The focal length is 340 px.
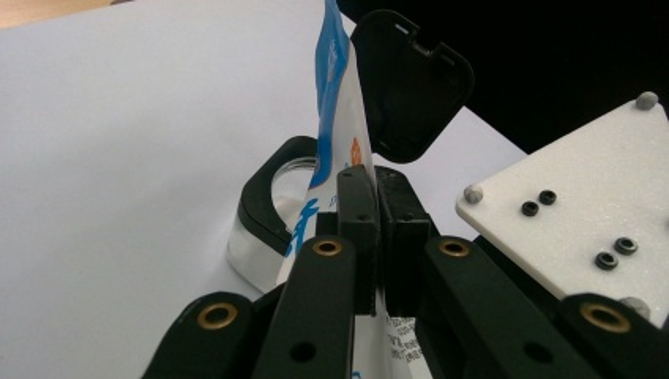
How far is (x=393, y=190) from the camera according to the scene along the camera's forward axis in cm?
9.4

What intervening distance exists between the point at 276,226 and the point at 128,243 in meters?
0.116

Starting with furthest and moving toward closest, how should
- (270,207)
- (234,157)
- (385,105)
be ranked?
1. (234,157)
2. (385,105)
3. (270,207)

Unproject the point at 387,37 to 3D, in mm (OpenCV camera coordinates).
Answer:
(29, -81, 182)

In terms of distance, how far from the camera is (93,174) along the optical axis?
0.237 meters

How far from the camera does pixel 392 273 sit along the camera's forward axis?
8.2 cm

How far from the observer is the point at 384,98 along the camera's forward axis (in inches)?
7.87

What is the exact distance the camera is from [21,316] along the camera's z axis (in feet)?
0.596

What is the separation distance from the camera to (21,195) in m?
0.214

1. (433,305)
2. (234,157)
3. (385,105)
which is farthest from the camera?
(234,157)

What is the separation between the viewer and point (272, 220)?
17.4 cm

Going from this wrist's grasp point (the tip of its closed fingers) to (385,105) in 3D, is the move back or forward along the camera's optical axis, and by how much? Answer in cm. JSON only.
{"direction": "forward", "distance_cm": 8.9}

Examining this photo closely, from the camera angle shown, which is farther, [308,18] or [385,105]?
[308,18]

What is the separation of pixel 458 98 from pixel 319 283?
6.07 inches

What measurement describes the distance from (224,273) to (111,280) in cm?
6.7

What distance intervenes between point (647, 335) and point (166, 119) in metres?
0.309

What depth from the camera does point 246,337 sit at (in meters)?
0.057

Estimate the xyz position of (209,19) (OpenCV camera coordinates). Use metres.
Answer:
(-0.139, -0.189, 0.380)

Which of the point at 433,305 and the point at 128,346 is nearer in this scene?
the point at 433,305

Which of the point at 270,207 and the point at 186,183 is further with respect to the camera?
the point at 186,183

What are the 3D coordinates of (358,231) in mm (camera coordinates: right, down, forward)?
(6, 10, 80)

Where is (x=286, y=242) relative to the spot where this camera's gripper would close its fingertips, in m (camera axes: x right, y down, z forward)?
(-0.034, 0.020, 0.060)

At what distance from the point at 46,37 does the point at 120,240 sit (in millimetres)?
206

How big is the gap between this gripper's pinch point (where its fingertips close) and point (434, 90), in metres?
0.105

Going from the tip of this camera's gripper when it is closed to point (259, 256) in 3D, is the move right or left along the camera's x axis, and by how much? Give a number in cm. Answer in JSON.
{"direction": "left", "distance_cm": 5.3}

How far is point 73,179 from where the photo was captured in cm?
23.0

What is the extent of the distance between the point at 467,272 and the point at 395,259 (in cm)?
1.9
